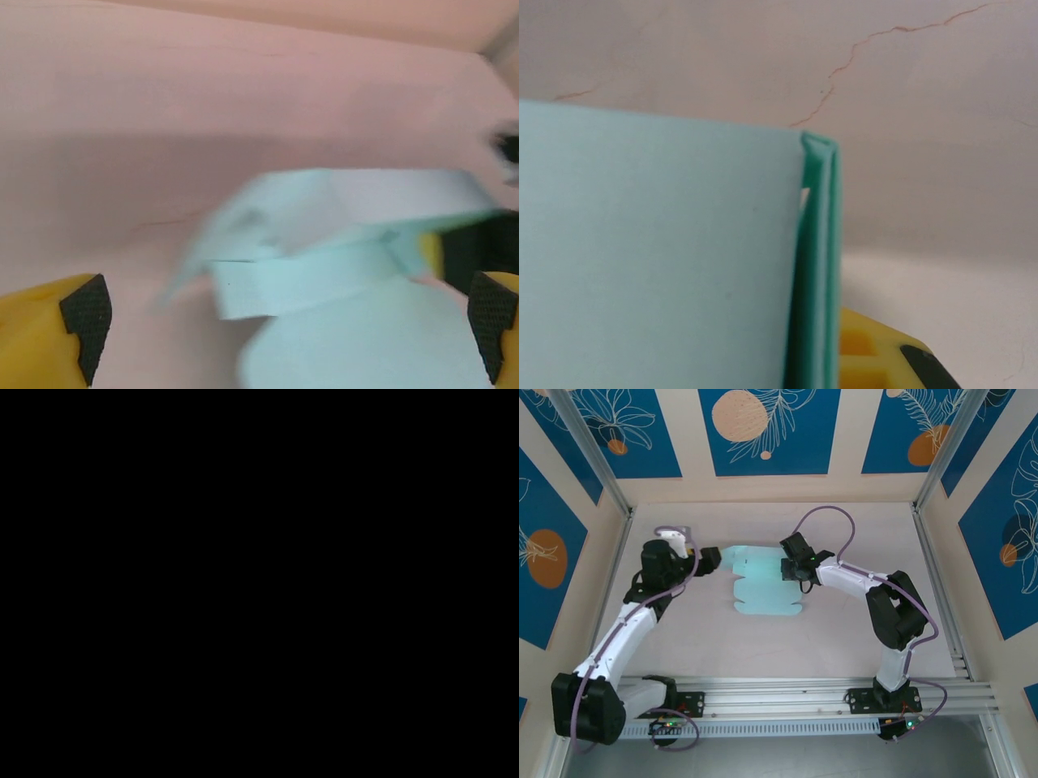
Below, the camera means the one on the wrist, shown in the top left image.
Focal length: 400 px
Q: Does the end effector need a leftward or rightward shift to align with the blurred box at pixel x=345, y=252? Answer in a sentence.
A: I'd say right.
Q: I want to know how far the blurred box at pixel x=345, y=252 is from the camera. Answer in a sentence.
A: That's 13.1 inches.
